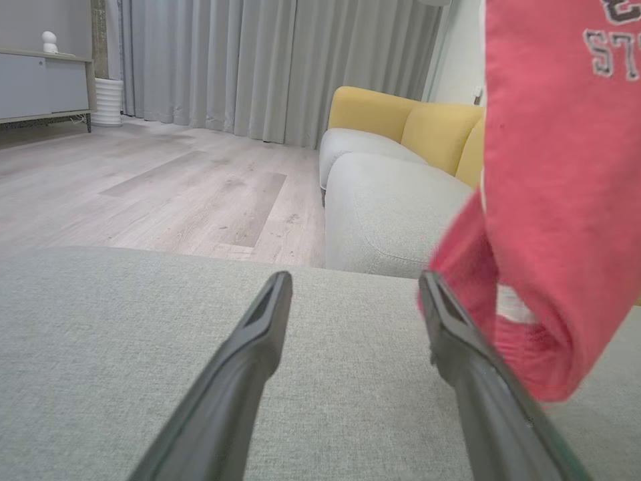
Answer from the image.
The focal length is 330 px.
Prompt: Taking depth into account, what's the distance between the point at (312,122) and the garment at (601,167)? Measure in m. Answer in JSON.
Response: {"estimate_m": 3.610}

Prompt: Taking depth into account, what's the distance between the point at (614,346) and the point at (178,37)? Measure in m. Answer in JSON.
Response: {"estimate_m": 3.903}

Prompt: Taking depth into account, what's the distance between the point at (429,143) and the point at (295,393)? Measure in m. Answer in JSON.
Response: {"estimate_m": 2.014}

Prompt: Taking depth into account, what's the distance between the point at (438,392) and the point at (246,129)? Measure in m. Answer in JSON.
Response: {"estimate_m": 3.648}

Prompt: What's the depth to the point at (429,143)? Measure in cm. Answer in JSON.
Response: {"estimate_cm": 197.9}

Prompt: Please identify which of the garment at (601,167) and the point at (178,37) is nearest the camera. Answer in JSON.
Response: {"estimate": "garment at (601,167)"}

